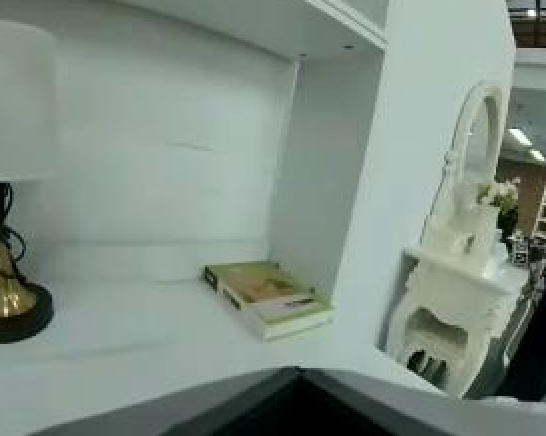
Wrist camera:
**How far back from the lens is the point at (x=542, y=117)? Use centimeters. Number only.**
337.9

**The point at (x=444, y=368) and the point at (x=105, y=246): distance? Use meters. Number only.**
1.461

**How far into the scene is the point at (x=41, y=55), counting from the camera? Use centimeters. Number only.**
27.7

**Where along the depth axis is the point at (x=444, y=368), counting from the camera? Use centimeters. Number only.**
121.0

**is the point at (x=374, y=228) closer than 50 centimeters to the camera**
Nope.

